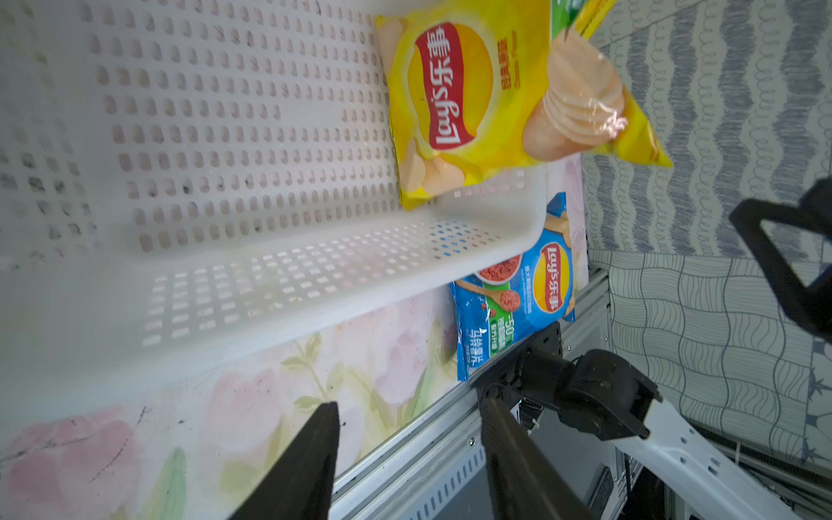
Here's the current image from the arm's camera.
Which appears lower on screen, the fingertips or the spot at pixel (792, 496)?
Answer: the spot at pixel (792, 496)
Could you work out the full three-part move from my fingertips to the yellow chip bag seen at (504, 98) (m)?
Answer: right 0.062, up 0.087, forward 0.155
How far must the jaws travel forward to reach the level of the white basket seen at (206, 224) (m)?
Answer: 0.132
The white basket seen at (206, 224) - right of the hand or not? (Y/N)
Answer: N
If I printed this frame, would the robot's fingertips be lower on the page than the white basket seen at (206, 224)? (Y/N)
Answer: Y
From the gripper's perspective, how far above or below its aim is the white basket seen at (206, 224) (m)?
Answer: up 0.012
